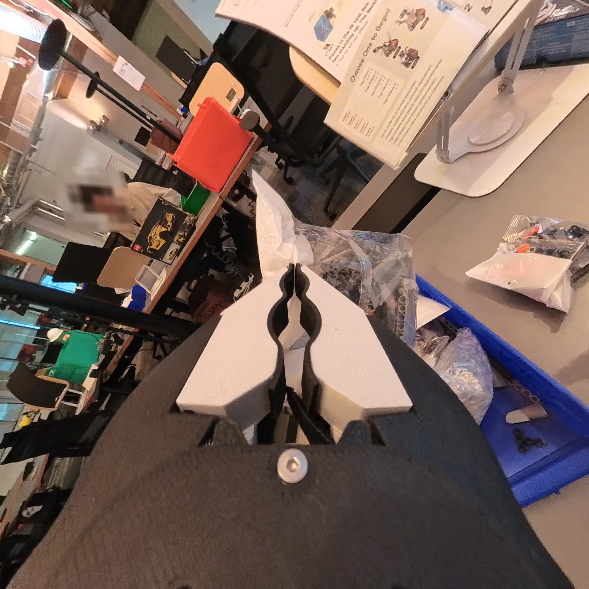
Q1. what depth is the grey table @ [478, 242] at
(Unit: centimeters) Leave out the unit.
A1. 38.6

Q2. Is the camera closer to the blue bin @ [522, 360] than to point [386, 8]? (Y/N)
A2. Y

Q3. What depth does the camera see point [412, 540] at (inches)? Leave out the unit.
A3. 1.6

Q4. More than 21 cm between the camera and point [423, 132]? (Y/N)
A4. Y

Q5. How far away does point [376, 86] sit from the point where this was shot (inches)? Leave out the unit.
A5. 12.6

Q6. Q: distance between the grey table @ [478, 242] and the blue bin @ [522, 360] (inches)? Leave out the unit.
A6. 8.8

